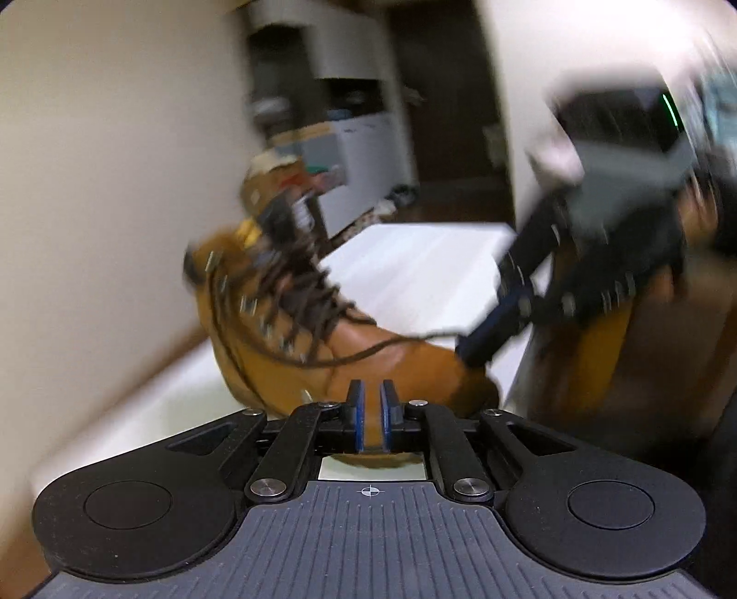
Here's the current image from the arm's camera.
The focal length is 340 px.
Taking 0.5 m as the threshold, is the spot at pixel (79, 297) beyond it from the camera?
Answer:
yes
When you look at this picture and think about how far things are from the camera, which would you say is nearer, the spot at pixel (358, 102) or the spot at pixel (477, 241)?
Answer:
spot at pixel (477, 241)
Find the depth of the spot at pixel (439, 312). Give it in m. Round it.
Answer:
0.5
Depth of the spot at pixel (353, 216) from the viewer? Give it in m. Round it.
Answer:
2.7
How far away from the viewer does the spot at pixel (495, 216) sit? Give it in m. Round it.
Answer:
2.6
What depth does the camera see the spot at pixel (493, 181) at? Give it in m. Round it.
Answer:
3.3
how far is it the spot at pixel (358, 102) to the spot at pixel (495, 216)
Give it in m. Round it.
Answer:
1.9
